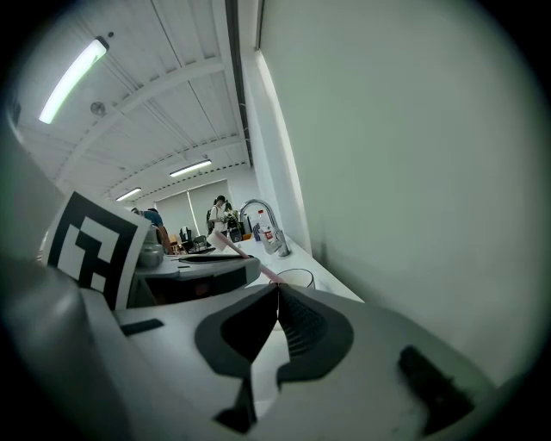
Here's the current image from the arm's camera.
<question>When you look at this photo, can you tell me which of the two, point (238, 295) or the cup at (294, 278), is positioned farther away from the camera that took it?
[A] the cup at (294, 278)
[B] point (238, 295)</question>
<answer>A</answer>
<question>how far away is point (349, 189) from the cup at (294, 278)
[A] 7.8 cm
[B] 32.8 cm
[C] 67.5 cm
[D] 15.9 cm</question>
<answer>B</answer>
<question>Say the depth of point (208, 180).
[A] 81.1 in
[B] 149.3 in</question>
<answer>B</answer>
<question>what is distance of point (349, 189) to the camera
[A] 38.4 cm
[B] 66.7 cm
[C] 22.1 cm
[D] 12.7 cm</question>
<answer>A</answer>
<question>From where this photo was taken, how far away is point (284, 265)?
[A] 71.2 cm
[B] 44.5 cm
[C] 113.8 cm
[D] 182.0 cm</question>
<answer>B</answer>
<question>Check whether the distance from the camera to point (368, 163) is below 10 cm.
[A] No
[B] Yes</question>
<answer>A</answer>
